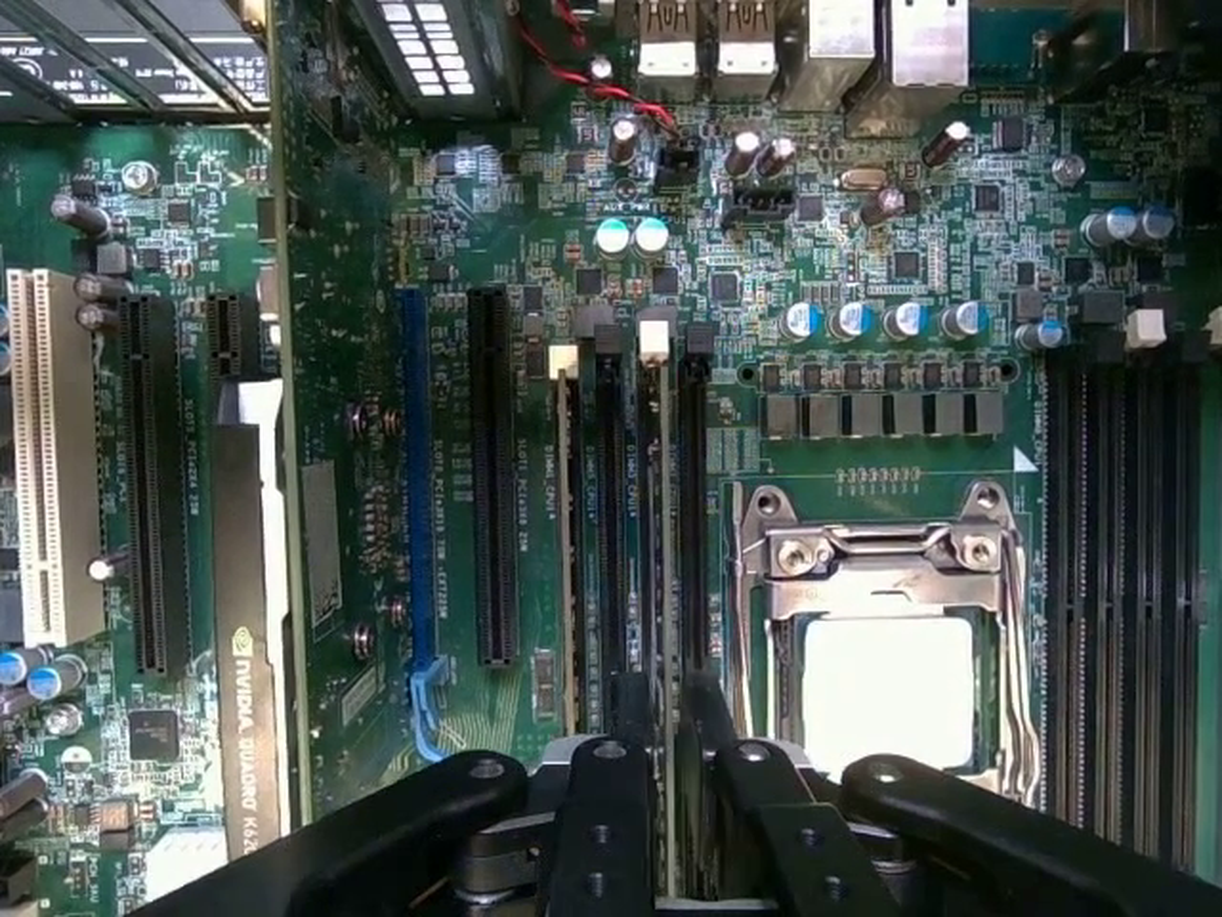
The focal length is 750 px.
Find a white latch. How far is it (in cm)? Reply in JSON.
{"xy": [655, 339], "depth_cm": 16.7}
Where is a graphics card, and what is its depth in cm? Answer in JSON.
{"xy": [249, 631], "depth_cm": 11.6}
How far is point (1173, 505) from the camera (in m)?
0.19
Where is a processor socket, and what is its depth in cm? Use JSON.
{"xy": [888, 671], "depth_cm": 18.3}
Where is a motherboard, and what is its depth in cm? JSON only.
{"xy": [382, 249], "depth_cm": 16.0}
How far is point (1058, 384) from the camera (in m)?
0.19
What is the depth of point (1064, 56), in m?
0.18
